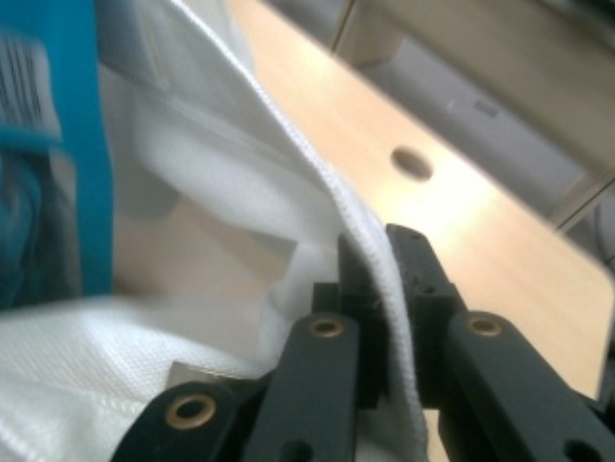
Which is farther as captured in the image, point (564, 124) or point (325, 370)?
point (564, 124)

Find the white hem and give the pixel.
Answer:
(356,226)

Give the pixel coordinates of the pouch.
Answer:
(0,154)

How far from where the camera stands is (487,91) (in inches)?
62.80

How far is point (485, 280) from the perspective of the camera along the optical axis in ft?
1.173

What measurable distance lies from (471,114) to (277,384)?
247.6 cm

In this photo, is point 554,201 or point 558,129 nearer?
point 558,129

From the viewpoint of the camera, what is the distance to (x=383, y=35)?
80.91 inches

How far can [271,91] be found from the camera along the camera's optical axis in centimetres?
43.1

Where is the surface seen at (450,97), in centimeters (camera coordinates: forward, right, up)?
(229.8, 80.9, 75.4)

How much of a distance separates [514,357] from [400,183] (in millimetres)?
355

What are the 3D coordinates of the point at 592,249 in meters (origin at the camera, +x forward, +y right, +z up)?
(1.737, 1.255, -0.081)

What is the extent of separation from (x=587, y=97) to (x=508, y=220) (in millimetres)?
1296

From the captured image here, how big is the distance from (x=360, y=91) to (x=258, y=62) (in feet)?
0.404

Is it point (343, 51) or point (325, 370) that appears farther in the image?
point (343, 51)

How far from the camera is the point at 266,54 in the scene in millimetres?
473

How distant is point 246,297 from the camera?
0.926 ft

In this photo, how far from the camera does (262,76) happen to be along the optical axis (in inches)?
17.41

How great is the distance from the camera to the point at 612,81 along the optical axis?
1.306 m
